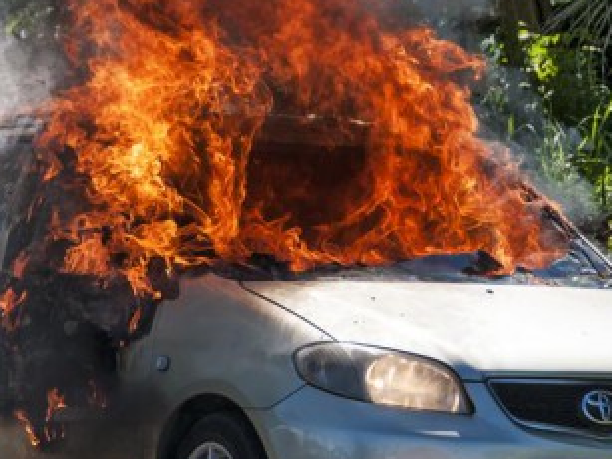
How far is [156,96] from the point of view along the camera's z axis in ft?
57.8

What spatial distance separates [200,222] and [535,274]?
4.48 ft

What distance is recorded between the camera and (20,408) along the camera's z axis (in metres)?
17.4

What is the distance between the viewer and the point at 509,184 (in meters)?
18.5

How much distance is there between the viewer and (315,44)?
1920 cm

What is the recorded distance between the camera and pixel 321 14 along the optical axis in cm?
1973

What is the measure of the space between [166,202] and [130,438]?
2.74 ft

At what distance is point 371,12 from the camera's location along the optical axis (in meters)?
19.8

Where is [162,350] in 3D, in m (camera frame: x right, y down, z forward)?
(-0.48, 0.41, 16.55)

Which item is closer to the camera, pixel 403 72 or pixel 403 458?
pixel 403 458

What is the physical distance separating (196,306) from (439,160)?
6.68 feet

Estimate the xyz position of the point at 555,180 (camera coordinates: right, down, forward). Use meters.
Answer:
(1.50, -0.29, 29.75)

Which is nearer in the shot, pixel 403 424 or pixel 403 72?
pixel 403 424

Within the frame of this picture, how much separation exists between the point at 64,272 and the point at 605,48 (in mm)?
14113

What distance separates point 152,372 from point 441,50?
10.7ft

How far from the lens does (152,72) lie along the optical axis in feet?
58.8

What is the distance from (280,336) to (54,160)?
206 cm

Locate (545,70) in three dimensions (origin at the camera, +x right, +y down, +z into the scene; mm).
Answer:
(1563, -1036, 32268)

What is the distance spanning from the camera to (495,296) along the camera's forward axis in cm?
1682

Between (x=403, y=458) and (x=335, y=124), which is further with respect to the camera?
(x=335, y=124)

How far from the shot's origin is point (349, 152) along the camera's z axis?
59.1ft
